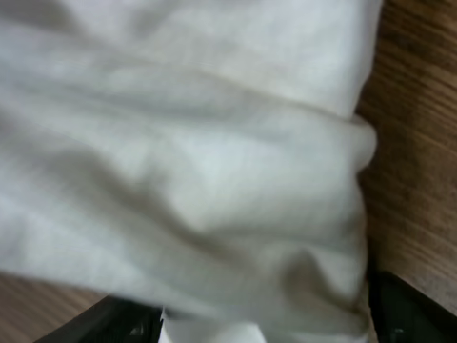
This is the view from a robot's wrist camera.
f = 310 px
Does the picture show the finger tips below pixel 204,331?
No.
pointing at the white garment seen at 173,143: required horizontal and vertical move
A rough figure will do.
It needs 1 inch left and 2 inches up.
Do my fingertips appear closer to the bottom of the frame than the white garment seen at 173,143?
Yes.
